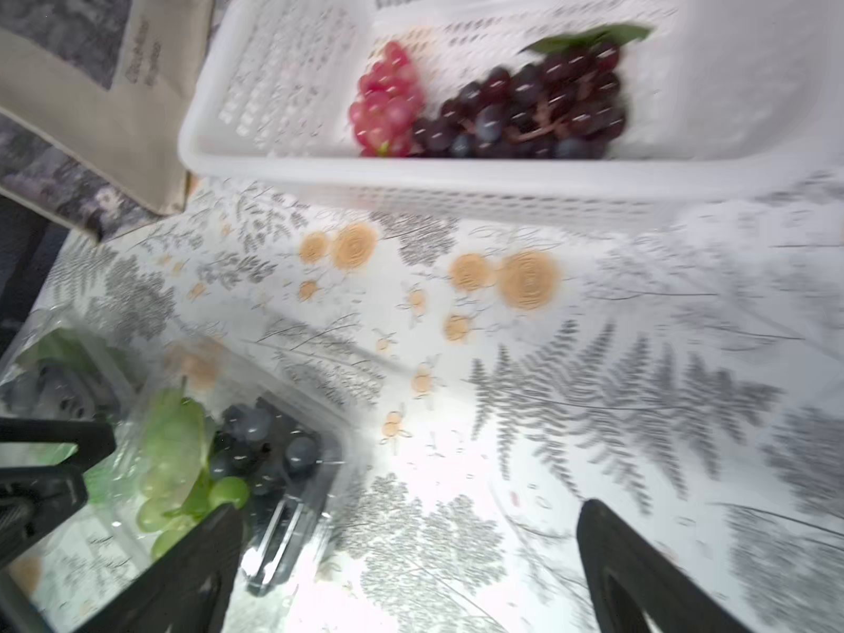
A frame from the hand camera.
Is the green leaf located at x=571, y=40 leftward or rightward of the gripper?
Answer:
Right.
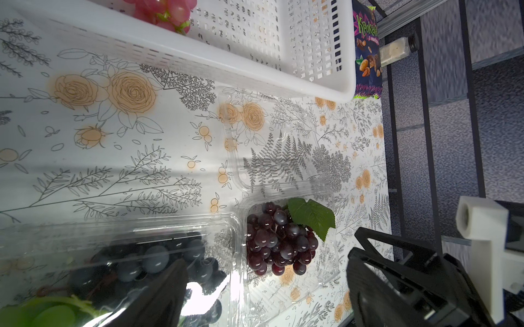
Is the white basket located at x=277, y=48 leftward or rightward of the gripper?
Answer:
Right.
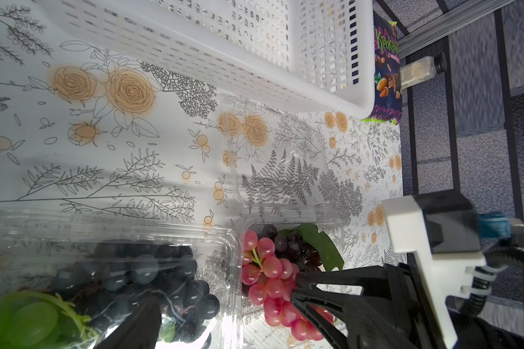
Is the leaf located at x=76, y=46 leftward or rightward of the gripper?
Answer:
Left.
